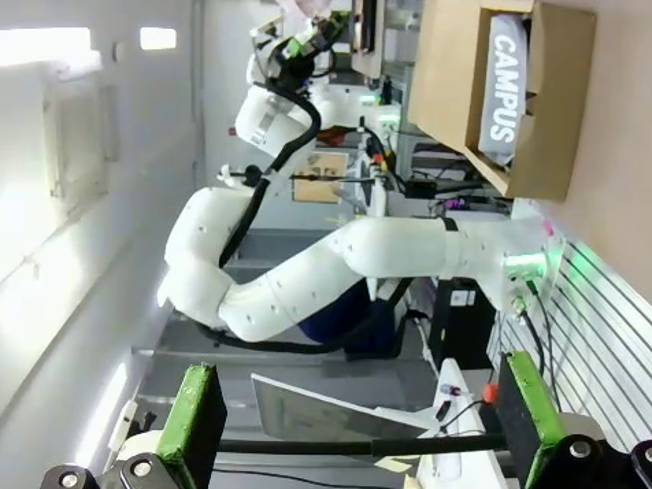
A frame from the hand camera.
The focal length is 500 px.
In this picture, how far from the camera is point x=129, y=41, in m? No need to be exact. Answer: Its depth is about 3.4 m.
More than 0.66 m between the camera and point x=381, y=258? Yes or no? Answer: yes
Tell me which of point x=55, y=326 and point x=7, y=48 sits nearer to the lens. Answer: Looks like point x=7, y=48.
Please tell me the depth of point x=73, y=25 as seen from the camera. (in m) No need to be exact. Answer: Somewhere near 2.6 m.
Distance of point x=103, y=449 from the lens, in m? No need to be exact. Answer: 2.7 m, roughly.
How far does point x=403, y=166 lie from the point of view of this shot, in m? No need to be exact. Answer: Depth: 2.3 m.
